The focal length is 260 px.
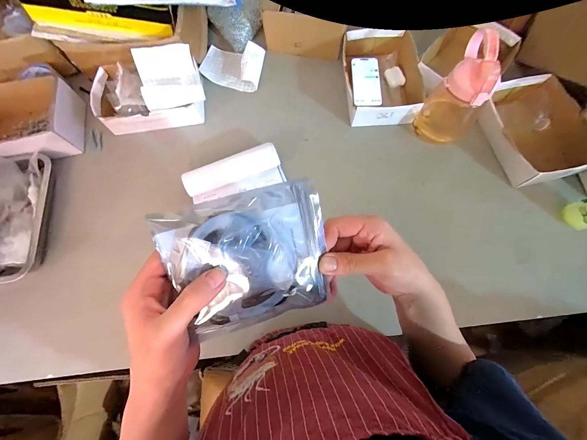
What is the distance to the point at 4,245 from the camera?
54.4 cm

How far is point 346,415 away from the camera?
0.676 feet

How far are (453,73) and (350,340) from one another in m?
0.53

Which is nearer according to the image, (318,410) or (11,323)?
(318,410)

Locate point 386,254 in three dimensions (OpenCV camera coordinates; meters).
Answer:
(0.088, 0.033, 0.243)

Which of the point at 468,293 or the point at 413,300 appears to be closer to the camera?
the point at 413,300

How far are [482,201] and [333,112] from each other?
0.41m

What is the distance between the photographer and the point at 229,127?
66.6 centimetres

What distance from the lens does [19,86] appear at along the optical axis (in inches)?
25.39

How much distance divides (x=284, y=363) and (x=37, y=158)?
704mm

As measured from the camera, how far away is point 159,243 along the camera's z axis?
22.2 cm

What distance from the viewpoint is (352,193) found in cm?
69.2

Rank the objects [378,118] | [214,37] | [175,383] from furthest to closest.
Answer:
[214,37] > [378,118] > [175,383]

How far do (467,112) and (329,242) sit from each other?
50.9cm

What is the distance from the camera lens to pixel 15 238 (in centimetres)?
54.5

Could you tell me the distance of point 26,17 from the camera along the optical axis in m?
0.59

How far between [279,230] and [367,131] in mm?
526

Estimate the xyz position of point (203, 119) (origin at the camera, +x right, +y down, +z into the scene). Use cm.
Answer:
(-23.1, -25.8, 65.9)

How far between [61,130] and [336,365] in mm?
744

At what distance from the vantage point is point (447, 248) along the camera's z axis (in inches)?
23.92

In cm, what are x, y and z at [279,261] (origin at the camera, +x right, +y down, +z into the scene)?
(-1.3, 3.9, 24.1)

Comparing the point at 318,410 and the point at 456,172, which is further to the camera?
the point at 456,172

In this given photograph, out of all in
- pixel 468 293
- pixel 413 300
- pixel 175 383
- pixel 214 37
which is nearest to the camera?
pixel 175 383
